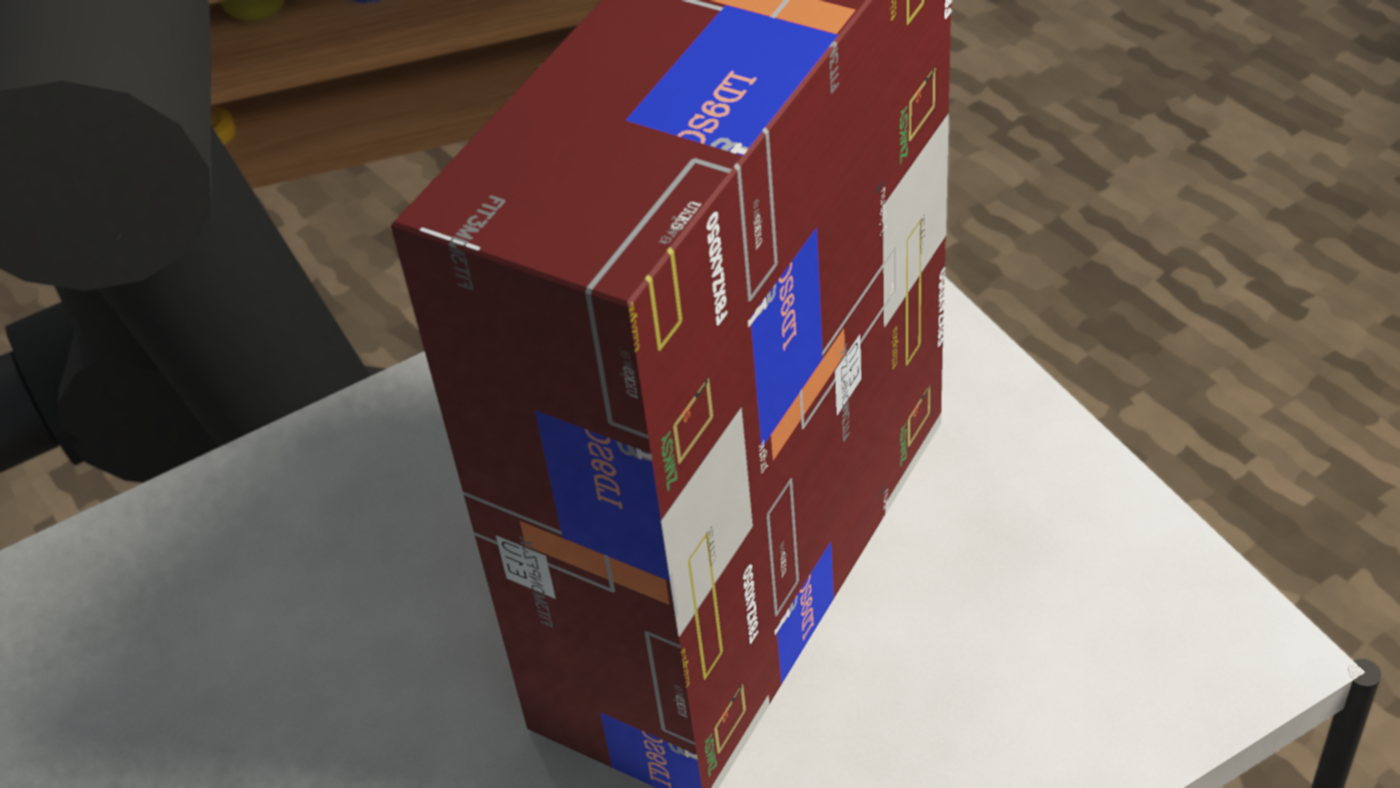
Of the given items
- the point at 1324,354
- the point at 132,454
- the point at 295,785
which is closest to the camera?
the point at 295,785

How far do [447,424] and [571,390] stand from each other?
0.163ft

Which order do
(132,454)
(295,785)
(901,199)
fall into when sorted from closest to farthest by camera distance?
(901,199) → (295,785) → (132,454)

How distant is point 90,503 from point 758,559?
160.0 cm

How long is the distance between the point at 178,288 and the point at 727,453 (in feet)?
1.37

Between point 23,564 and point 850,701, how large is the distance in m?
0.27

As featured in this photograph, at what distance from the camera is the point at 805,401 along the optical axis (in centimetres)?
48.5

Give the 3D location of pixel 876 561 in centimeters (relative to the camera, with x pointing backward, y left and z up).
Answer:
(-57.3, -5.4, -5.1)

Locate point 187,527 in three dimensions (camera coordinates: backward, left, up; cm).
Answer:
(-60.5, 16.6, -4.3)

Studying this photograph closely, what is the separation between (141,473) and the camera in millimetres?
972

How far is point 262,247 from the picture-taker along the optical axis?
0.82 m

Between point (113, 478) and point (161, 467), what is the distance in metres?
1.06

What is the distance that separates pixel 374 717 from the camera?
0.55m

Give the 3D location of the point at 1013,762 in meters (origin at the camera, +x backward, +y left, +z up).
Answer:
(-0.522, -0.088, -0.103)

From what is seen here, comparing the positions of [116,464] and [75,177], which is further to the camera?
[116,464]

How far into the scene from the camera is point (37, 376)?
0.93 metres

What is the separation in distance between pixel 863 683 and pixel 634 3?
0.21 meters

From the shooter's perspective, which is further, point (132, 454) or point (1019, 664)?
point (132, 454)

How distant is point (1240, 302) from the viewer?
6.611 feet

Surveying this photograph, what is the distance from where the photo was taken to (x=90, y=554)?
0.60m

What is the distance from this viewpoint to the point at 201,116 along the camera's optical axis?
2.431ft

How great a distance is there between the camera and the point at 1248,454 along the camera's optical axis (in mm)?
1872
